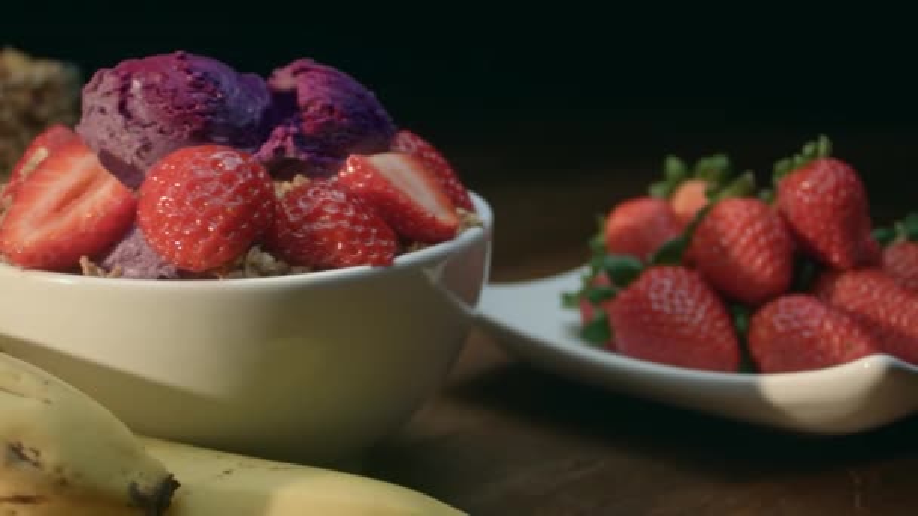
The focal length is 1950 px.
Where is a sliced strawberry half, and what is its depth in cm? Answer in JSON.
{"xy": [402, 195], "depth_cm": 52.2}
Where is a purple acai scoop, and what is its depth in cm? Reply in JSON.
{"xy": [169, 110], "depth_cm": 52.6}
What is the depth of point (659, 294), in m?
0.603
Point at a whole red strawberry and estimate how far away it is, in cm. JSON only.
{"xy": [204, 205], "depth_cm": 49.2}
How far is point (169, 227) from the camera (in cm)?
49.3
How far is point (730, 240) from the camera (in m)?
0.612
